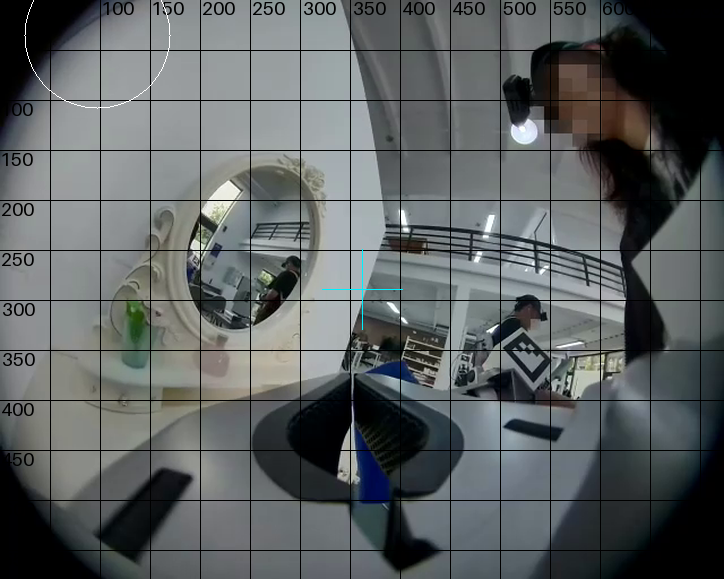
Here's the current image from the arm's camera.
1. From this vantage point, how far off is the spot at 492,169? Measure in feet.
10.2
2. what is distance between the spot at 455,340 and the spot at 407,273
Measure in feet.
4.9
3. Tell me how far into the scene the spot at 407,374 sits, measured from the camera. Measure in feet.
0.6
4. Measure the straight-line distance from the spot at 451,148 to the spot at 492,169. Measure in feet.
3.8
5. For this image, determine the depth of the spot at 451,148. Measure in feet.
10.4
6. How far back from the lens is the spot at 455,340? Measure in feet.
7.9
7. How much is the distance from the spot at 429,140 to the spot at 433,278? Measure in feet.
11.4
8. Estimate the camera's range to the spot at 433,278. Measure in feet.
9.8
